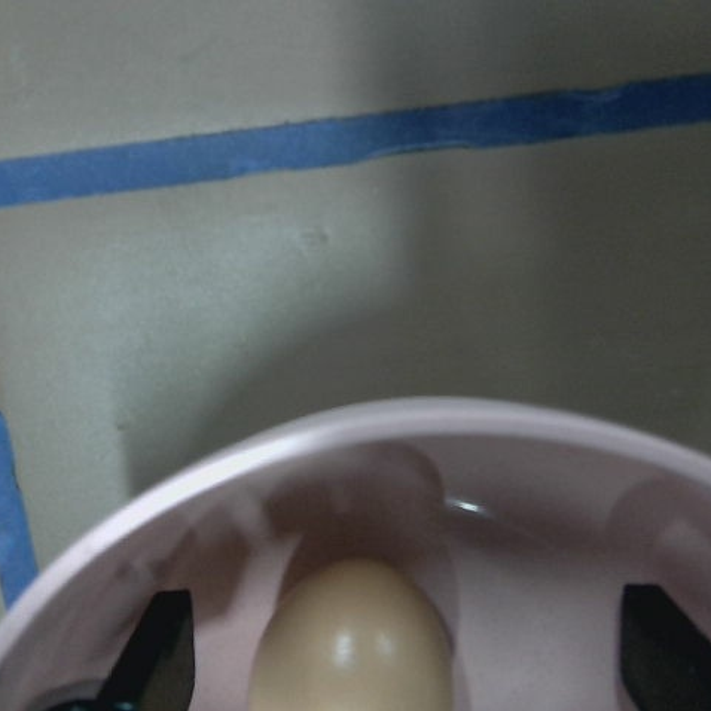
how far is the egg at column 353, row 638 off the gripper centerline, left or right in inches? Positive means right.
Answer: -0.4
